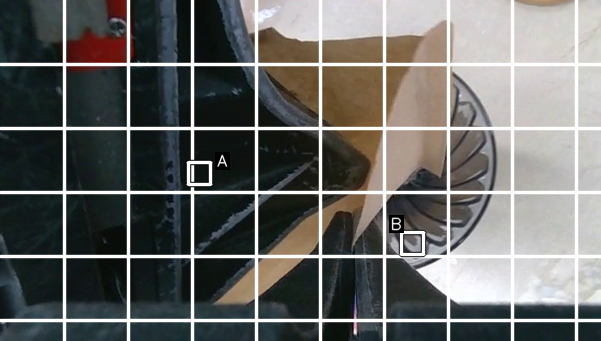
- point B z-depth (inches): 9.4
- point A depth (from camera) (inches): 4.4
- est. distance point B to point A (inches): 6.1
